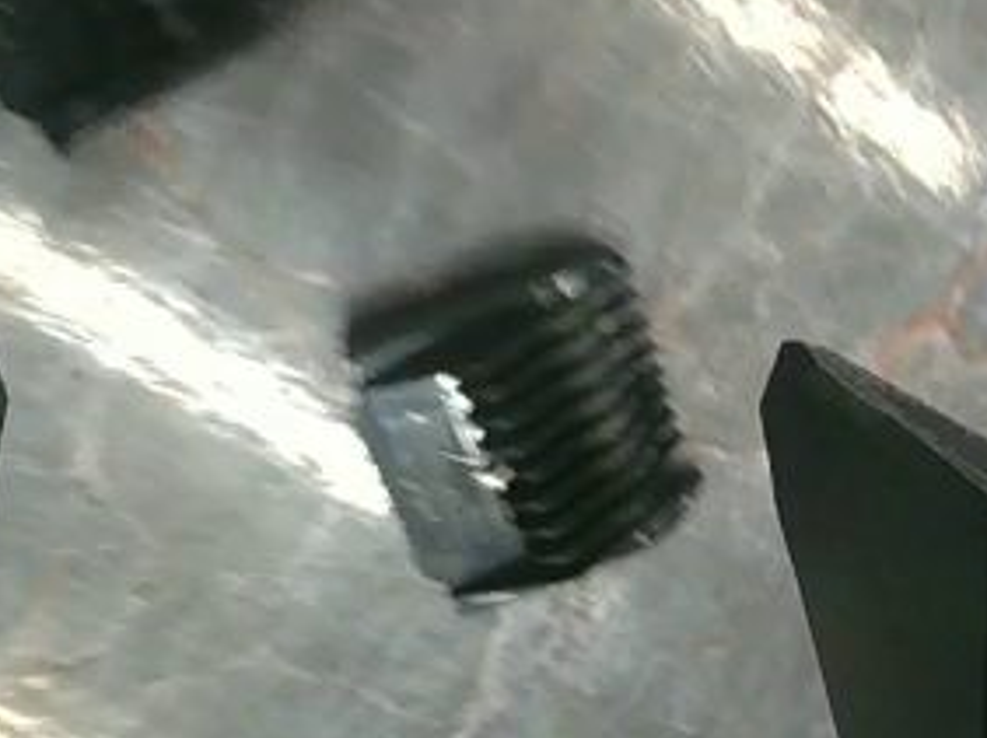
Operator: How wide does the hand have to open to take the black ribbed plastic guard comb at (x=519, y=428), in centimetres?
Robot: 4.4
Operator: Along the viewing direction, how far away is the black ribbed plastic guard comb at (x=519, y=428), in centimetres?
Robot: 19.7
